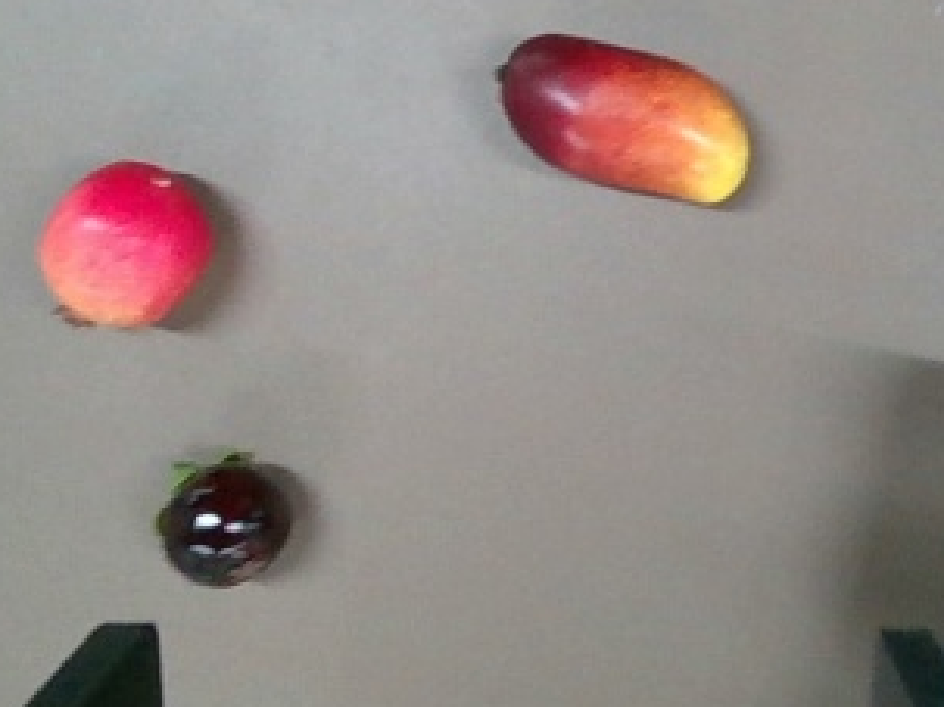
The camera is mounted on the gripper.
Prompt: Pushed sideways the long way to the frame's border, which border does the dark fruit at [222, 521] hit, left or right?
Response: Right.

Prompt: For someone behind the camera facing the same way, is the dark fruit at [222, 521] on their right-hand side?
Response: No.

